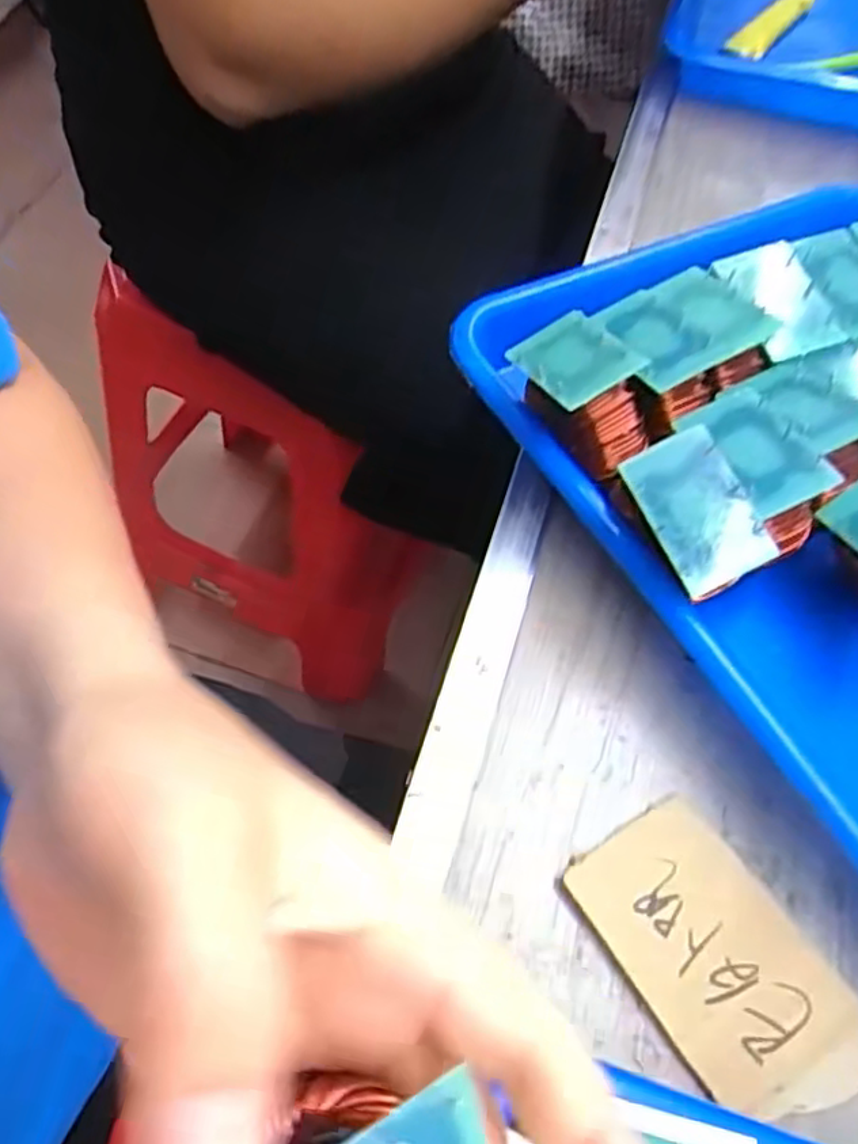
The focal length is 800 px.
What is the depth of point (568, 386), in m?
0.27
